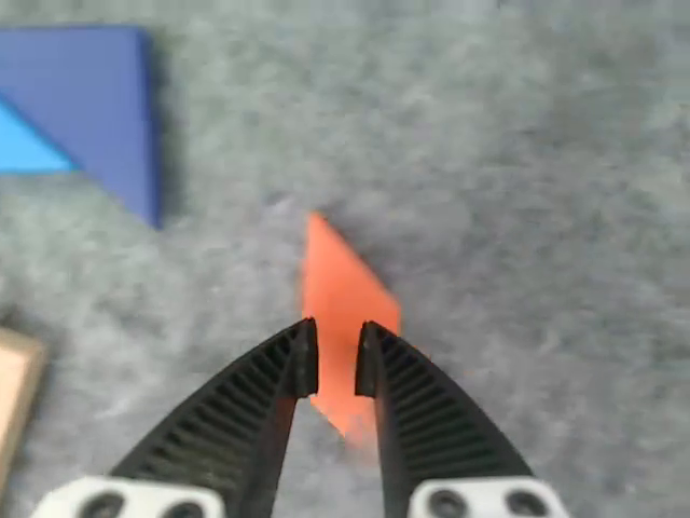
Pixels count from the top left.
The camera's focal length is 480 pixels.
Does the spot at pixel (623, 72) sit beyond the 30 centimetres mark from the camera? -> Nope
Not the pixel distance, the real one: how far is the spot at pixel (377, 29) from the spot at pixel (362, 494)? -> Approximately 13.3 centimetres
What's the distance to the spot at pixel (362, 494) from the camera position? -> Approximately 14.7 centimetres
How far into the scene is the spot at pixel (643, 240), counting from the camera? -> Approximately 14.1 centimetres
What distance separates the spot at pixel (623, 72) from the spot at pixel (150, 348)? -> Approximately 15.2 centimetres
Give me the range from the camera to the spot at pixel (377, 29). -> Approximately 12.9 centimetres
